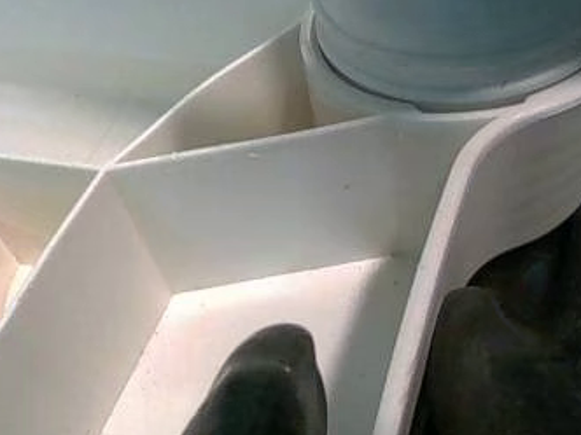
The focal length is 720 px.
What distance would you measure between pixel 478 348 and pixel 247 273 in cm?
6.7

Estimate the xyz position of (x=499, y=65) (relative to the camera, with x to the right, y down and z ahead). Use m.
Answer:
(0.029, -0.021, 0.097)

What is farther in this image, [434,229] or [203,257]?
[203,257]

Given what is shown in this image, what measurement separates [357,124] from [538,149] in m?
0.028

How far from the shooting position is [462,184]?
90mm

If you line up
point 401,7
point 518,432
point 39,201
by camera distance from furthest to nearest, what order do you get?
point 39,201 > point 401,7 > point 518,432

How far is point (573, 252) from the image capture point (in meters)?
0.119

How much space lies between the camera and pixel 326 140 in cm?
11.7

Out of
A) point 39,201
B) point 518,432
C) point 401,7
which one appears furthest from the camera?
point 39,201

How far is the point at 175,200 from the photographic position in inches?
4.99

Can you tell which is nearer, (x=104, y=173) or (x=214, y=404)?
(x=214, y=404)

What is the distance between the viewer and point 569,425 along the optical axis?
64mm

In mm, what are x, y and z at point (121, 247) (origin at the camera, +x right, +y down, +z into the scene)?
(-31, 6, 129)

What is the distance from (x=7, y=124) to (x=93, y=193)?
71mm

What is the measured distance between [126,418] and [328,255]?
47 mm

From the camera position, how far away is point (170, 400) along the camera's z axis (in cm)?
12.6

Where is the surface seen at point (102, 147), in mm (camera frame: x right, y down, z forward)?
(-43, -16, 166)

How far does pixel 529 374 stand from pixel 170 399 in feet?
0.241

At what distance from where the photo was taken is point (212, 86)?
0.138 metres

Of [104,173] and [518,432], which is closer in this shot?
[518,432]

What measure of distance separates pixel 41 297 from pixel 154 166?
29mm

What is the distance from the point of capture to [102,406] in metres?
0.126

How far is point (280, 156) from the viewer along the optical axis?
119mm
